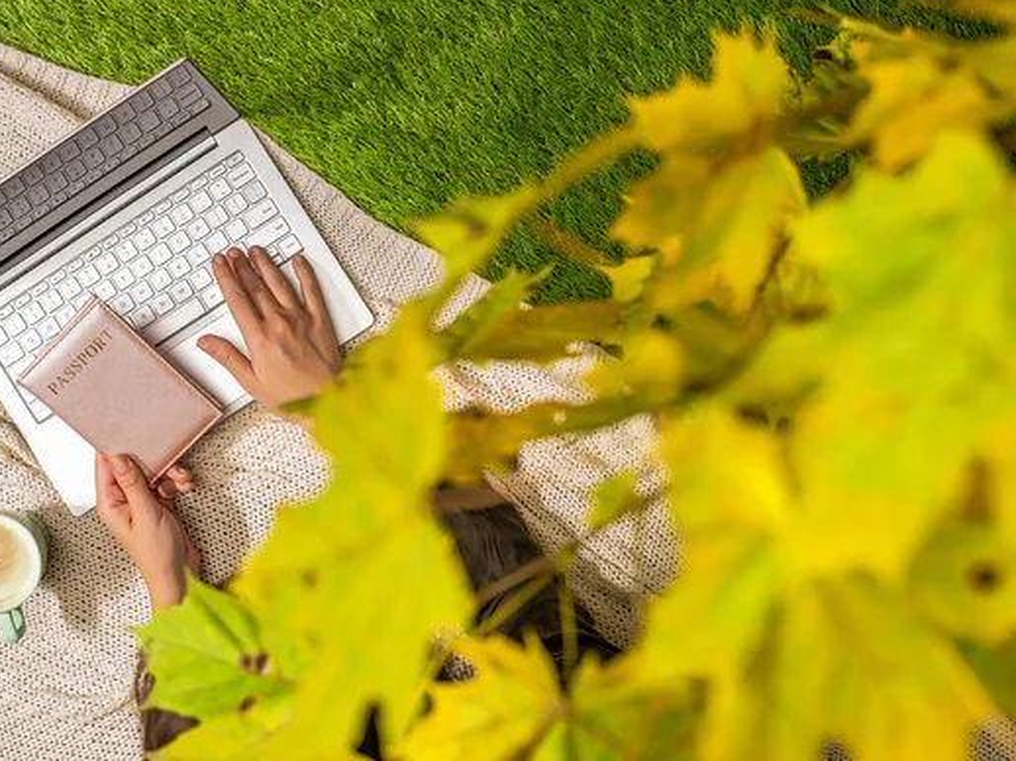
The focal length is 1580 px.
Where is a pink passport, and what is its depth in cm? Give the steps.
Pixel: (120, 391)
Edges: (50, 344), (195, 442)
Size in pixels = sqrt((195 - 50)^2 + (442 - 344)^2) = 175 px
Real size ≈ 14.5 cm
Distance = focal length * real size / size in pixels = 1580 * 14.5 / 175 = 130.9 cm
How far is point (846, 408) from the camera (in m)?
0.693
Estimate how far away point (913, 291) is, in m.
0.699
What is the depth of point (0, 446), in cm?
132.5
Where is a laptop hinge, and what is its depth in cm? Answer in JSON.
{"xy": [95, 214], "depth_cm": 132.5}
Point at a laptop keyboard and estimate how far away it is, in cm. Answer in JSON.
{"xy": [148, 267], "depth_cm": 132.1}
